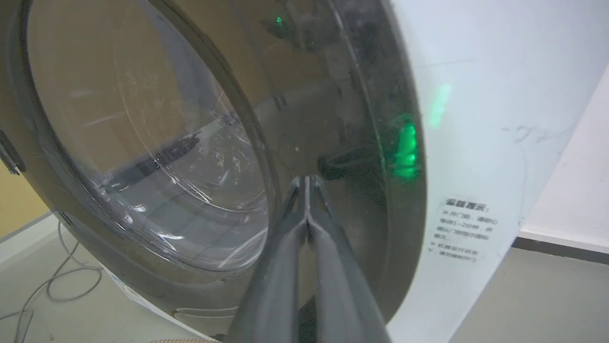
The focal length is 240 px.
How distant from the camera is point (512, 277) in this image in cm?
60.7

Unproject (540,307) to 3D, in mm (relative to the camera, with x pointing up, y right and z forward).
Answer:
(-337, 585, 537)

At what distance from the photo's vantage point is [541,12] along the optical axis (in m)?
0.084

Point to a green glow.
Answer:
[407,142]

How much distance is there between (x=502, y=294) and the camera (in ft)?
1.877

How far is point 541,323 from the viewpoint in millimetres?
506

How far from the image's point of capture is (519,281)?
1.961 feet

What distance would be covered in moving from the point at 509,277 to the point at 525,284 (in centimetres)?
3.6

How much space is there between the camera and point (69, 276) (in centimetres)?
64.7

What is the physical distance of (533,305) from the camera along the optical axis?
0.542 m

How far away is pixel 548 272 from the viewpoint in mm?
613

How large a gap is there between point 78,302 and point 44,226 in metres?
0.428

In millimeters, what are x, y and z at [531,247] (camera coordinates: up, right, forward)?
(-230, 681, 664)

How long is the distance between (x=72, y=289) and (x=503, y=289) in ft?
3.818
